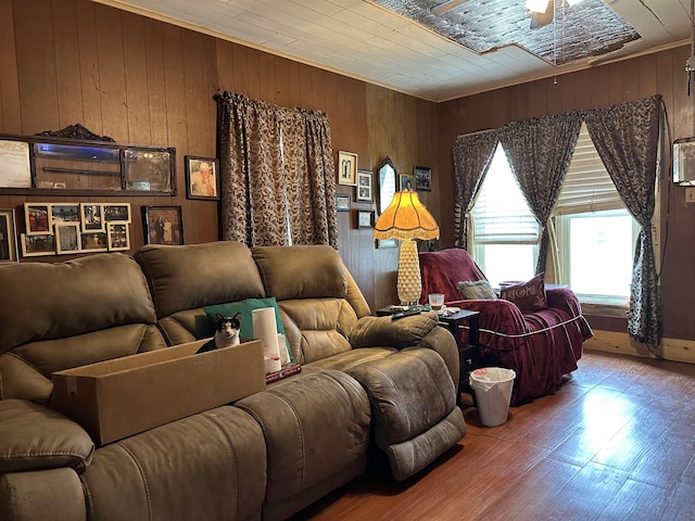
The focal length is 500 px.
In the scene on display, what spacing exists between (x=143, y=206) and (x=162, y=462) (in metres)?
1.94

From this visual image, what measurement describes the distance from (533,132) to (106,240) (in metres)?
3.76

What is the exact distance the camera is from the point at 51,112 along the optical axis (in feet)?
8.96

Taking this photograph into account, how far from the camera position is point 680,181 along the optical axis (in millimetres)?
3785

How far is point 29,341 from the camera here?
195cm

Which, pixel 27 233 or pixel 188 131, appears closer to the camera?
pixel 27 233

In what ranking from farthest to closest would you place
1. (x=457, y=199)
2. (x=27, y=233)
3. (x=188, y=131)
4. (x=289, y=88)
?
(x=457, y=199) → (x=289, y=88) → (x=188, y=131) → (x=27, y=233)

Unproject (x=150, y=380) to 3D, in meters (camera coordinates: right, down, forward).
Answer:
(-0.67, 0.41, 1.71)

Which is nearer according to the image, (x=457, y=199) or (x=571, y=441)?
(x=571, y=441)

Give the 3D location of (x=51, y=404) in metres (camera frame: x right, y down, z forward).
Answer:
(-1.07, 0.52, 1.81)

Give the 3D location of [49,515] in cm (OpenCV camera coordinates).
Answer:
(-76, 65, 128)

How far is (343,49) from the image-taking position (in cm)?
386

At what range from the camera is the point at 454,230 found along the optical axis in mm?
5430

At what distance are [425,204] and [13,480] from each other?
4.52 meters

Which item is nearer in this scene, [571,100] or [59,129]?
[59,129]

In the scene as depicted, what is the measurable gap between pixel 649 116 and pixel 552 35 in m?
1.23

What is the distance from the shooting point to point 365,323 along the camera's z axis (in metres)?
2.96

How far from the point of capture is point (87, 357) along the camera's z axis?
203 centimetres

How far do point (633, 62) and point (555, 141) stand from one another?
0.84 m

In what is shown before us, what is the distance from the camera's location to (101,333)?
2.12m

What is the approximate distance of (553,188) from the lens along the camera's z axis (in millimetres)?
4598

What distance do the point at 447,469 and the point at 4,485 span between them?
1.81m

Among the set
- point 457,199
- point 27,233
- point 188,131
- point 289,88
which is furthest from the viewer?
point 457,199
